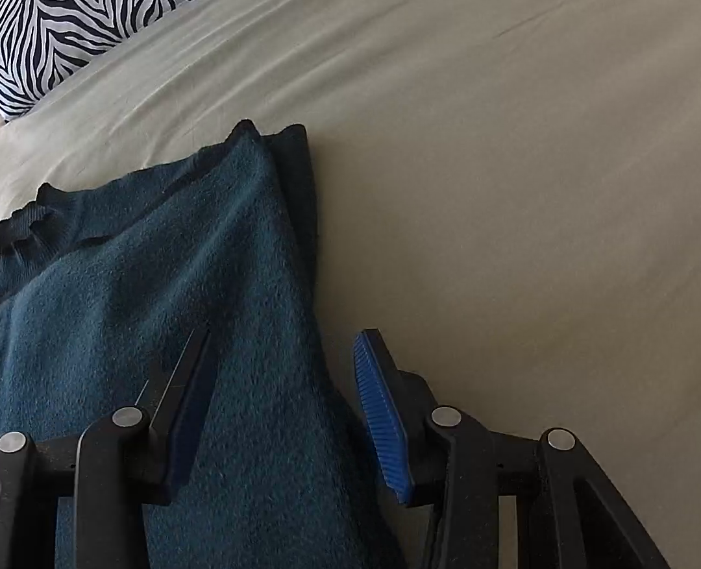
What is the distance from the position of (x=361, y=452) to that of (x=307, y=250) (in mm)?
81

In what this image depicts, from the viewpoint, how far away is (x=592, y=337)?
0.386ft

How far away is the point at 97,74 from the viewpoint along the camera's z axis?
37.6 cm

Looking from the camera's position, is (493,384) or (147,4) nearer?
(493,384)

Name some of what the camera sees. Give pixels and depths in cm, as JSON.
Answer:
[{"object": "sweater", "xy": [164, 307], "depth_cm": 15.7}, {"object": "sheet", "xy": [554, 145], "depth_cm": 15.2}]

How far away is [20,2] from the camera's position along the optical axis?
351 millimetres

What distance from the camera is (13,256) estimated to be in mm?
227

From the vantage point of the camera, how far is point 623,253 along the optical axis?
0.408ft

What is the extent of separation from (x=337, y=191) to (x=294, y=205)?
21mm

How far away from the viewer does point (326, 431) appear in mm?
116

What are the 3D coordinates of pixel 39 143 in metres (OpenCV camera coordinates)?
(-0.349, -0.153, 0.334)

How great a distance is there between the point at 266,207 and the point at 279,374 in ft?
0.24

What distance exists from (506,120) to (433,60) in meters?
0.06

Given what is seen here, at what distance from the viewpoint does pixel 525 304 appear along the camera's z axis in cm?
13.0

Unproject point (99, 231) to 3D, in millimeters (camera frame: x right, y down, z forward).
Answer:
(-153, -29, 211)

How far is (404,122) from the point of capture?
0.595 feet

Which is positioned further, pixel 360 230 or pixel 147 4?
pixel 147 4

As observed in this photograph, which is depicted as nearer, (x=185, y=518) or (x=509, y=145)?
(x=185, y=518)
